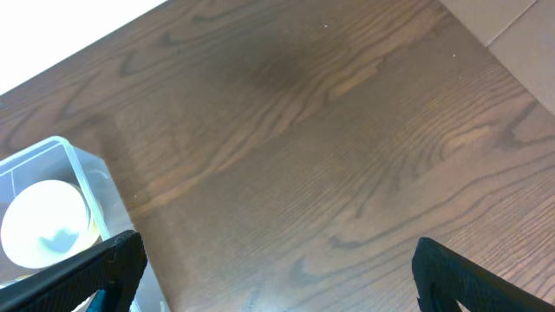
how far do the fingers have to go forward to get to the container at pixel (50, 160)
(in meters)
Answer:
0.289
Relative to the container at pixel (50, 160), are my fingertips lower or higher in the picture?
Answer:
lower
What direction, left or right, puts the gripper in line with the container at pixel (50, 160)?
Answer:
left
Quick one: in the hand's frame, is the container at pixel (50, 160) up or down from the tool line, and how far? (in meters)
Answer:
0.104 down
